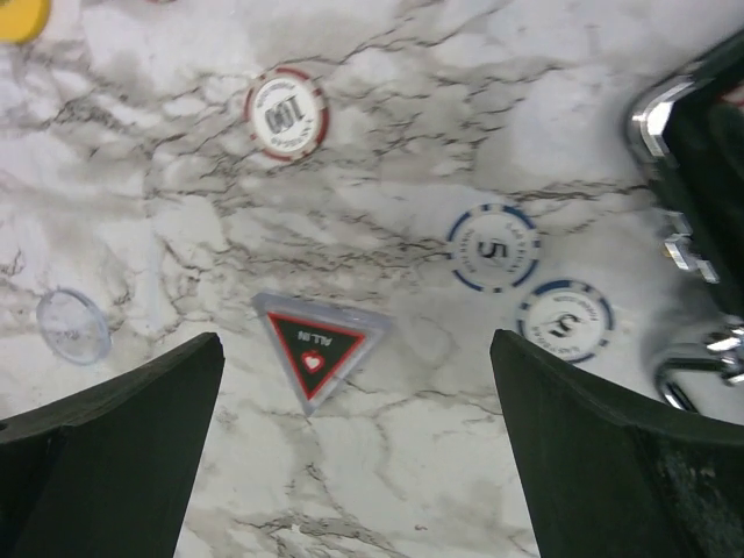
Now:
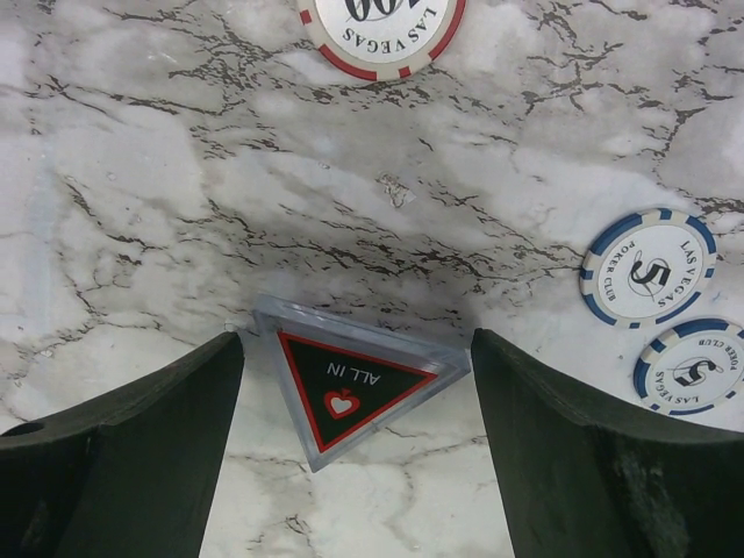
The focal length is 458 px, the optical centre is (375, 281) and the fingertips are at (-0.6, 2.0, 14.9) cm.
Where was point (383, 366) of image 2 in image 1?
[331, 331]
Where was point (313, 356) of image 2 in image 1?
[289, 327]
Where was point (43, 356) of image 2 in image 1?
[158, 343]
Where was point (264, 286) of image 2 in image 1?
[261, 287]
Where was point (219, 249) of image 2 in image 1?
[235, 267]
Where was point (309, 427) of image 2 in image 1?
[298, 382]
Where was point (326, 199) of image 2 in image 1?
[284, 230]
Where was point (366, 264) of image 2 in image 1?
[314, 266]
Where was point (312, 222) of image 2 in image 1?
[279, 245]
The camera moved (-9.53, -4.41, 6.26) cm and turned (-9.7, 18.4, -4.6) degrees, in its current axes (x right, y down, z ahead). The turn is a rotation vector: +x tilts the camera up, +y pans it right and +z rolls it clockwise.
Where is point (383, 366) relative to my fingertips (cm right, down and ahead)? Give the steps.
In image 1: (331, 331)
Lens distortion: small
With the camera's turn undone = (331, 331) rotated by (9.7, -18.4, 4.6) degrees = (171, 243)
Disparity in x = 171 − 383 = -212 px
Pixels from centre = 171 − 375 = -204 px
Depth = (focal length × move right − pixels from centre × move ahead) ÷ disparity = (458 × (-9.53) − (-204) × 6.26) ÷ (-212) = (-4364.74 − (-1277.04)) ÷ (-212) = -3087.7 ÷ (-212) = 14.6 cm
Right of the camera = (x − centre x) × depth ÷ focal length = (383 − 375) × 14.6 ÷ 458 = 0.3 cm
Down from the camera = (y − centre y) × depth ÷ focal length = (366 − 281) × 14.6 ÷ 458 = 2.7 cm
From the fingertips = (right, down, depth) − fingertips = (0.3, 2.7, 14.6) − (-0.6, 2.0, 14.9) = (0.9, 0.7, -0.3) cm
If I closed now, would that point be between the fingertips? yes
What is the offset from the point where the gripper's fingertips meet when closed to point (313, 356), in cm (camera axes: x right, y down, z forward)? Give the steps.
In image 1: (289, 327)
Lens distortion: small
With the camera's turn undone = (289, 327) rotated by (9.7, -18.4, 4.6) degrees = (120, 235)
Disparity in x = 120 − 313 = -193 px
Pixels from centre = 120 − 375 = -255 px
Depth = (focal length × move right − pixels from centre × move ahead) ÷ disparity = (458 × (-9.53) − (-255) × 6.26) ÷ (-193) = (-4364.74 − (-1596.3)) ÷ (-193) = -2768.44 ÷ (-193) = 14.3 cm
Right of the camera = (x − centre x) × depth ÷ focal length = (313 − 375) × 14.3 ÷ 458 = -1.9 cm
Down from the camera = (y − centre y) × depth ÷ focal length = (356 − 281) × 14.3 ÷ 458 = 2.3 cm
From the fingertips = (right, down, depth) − fingertips = (-1.9, 2.3, 14.3) − (-0.6, 2.0, 14.9) = (-1.3, 0.3, -0.6) cm
If I closed now, would that point be between the fingertips? yes
